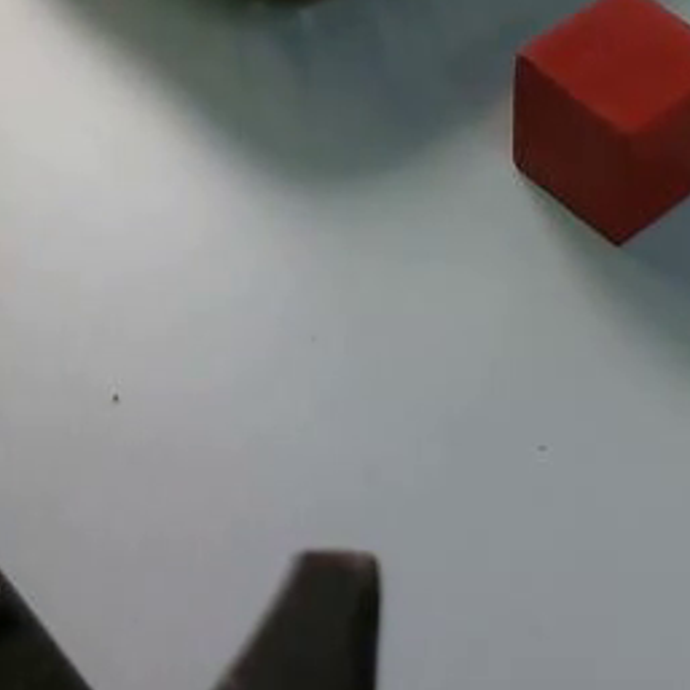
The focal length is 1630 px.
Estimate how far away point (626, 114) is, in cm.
47.9
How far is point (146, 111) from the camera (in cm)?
55.4
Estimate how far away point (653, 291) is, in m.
0.50
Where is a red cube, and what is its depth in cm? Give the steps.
Pixel: (626, 111)
Endpoints: (555, 197), (687, 24)
Apparent size = sqrt((687 - 555)^2 + (197 - 24)^2) = 218 px
Physical size: about 6.8 cm
Depth = focal length * physical size / apparent size = 1630 * 6.8 / 218 = 50.8 cm
